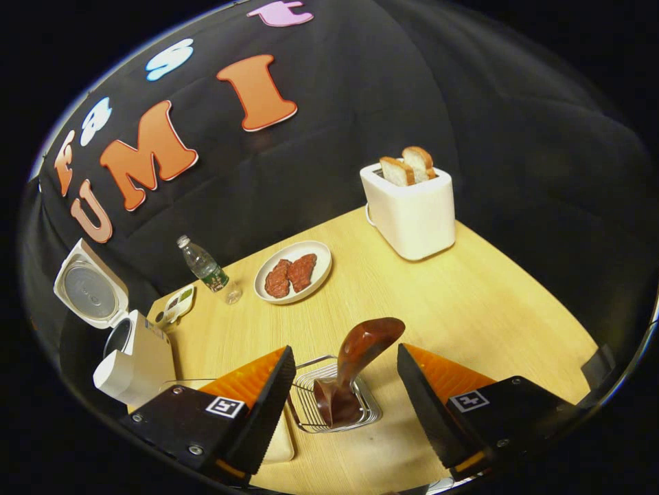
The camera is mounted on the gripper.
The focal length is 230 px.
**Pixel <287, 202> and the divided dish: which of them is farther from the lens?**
no divided dish in view

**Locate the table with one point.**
<482, 302>

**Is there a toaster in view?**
yes

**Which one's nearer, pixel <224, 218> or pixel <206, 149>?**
pixel <206, 149>

